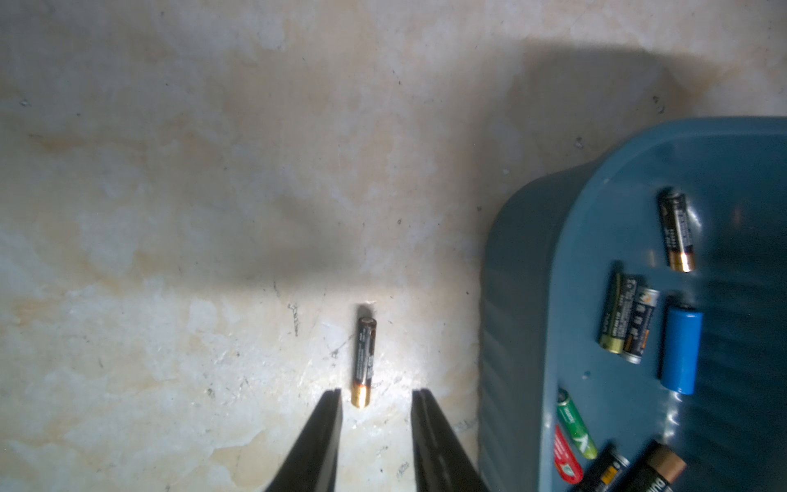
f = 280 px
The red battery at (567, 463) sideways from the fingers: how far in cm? 10.5 right
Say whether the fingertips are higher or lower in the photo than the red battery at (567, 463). higher
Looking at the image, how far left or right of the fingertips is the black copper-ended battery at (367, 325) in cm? 0.8 left
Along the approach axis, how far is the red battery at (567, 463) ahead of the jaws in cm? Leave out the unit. 2.5
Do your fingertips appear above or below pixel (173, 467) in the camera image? above
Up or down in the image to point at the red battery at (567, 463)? down
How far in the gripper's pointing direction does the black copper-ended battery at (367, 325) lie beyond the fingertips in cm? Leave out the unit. 4.5
